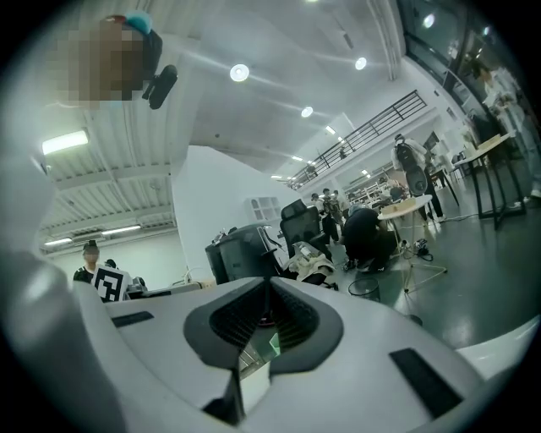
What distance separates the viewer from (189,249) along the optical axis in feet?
4.49

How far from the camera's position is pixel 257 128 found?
5161mm

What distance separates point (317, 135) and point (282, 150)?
2.10m

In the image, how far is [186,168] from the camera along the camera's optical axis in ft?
5.49

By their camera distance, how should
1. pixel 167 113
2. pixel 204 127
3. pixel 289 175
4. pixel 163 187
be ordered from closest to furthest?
pixel 167 113 < pixel 163 187 < pixel 204 127 < pixel 289 175

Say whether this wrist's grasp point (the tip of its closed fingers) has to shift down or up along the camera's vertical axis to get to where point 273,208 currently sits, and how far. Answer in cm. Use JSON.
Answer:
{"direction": "up", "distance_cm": 20.2}

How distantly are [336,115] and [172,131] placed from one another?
671.3 cm

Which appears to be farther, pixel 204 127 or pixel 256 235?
pixel 204 127

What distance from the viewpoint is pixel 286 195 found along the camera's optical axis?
4061mm

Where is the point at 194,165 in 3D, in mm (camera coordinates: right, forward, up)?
(-1750, 2622, 1140)

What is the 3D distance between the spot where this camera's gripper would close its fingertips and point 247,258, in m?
1.21

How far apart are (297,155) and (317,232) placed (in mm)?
7154

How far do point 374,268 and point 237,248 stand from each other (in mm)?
1616

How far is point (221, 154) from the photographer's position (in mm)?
3299

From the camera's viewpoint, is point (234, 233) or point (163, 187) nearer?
point (234, 233)

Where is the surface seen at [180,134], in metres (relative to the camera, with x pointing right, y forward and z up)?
(-1.117, 1.245, 1.002)

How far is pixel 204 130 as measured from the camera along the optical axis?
4311 millimetres

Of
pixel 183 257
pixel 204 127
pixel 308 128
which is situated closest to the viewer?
pixel 183 257

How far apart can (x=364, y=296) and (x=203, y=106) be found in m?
5.89

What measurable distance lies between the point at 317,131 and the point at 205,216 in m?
6.58

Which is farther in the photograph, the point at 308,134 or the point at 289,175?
the point at 289,175

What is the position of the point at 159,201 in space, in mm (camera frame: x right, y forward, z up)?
(-2914, 2740, 330)

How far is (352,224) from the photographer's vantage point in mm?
1421

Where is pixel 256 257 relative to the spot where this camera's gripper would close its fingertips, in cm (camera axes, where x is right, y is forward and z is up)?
(-13.1, 116.9, -39.5)

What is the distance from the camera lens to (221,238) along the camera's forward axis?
1374 mm

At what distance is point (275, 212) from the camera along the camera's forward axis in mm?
3273

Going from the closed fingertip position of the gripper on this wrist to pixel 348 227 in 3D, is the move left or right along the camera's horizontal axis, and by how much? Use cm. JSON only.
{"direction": "right", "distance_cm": 99.7}
